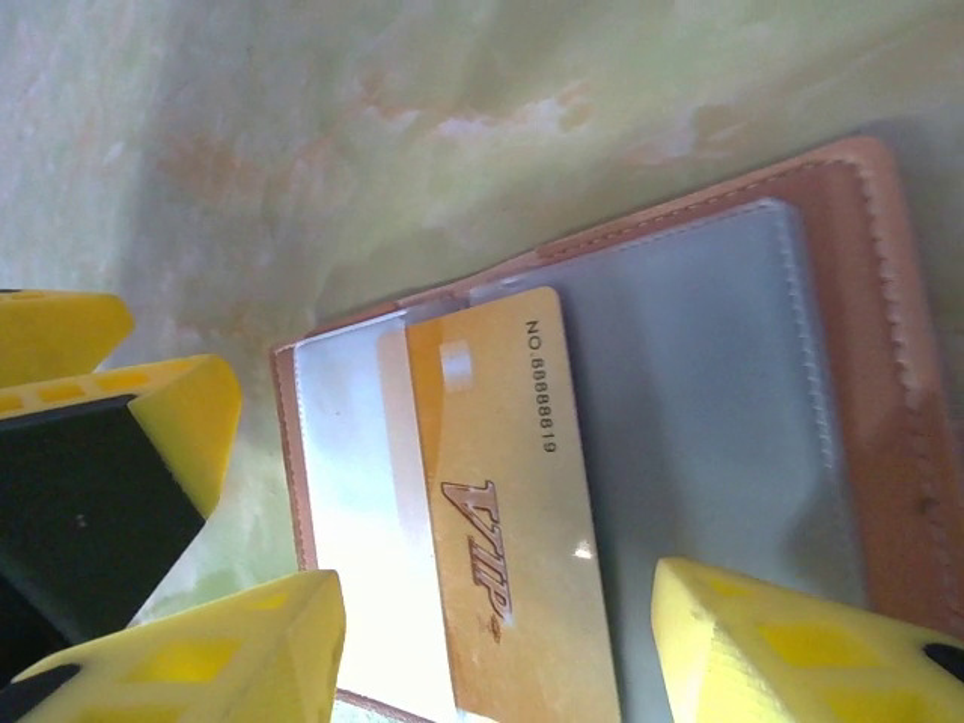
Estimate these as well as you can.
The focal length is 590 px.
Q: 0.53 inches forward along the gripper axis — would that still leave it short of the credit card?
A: yes
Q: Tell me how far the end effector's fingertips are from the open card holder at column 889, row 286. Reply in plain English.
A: I'd put it at 2.9 inches.
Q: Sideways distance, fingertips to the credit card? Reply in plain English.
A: 0.1 inches right, approximately.
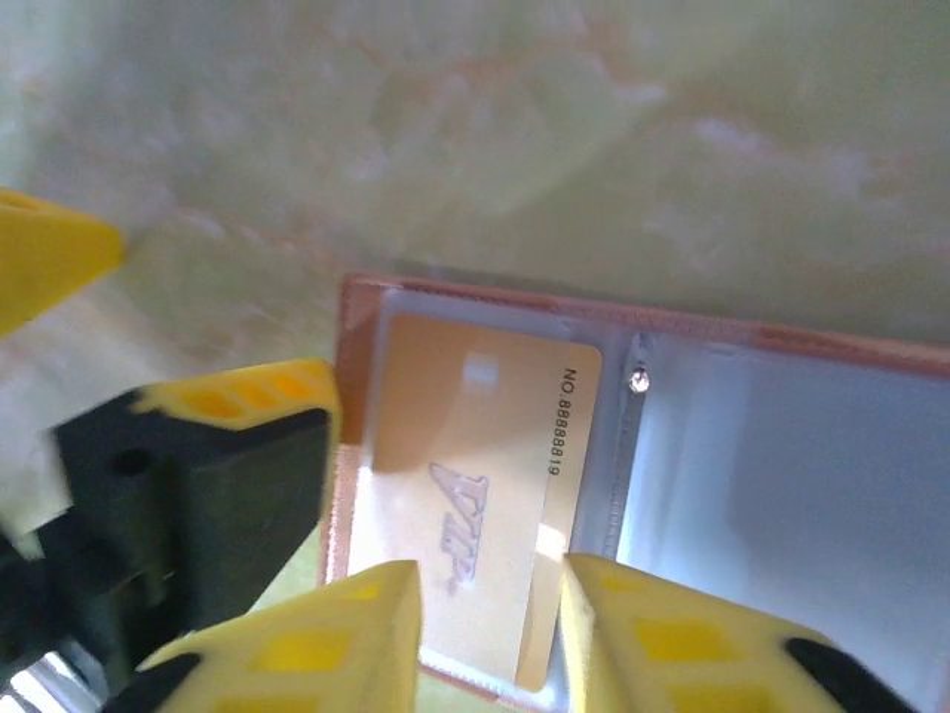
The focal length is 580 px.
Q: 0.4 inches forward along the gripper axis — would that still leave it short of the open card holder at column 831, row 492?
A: yes
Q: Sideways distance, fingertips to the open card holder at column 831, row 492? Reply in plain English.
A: 2.7 inches right, approximately.
